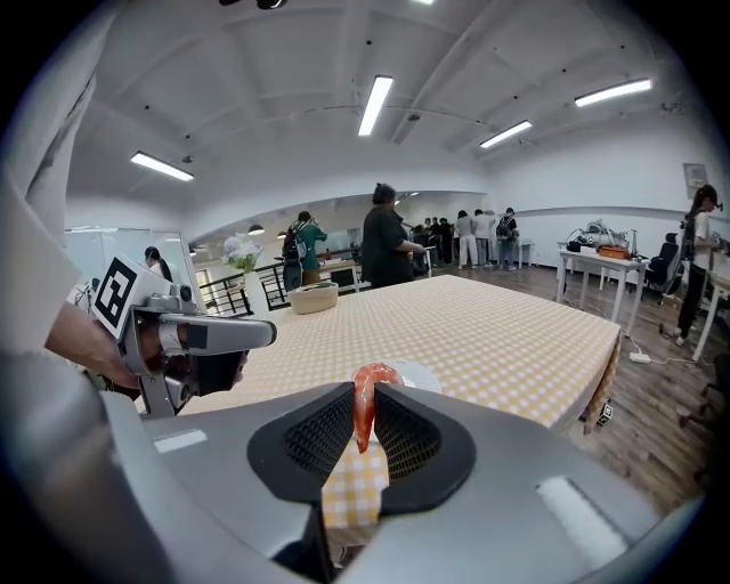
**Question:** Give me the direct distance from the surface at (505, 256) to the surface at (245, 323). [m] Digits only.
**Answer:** 5.11

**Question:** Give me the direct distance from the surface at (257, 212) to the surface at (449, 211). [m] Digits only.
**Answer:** 5.82

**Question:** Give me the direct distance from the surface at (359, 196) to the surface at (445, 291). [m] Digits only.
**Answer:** 3.51

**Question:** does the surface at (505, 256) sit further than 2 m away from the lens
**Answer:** yes

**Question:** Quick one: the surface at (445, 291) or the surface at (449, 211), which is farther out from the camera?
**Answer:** surface at (449, 211)

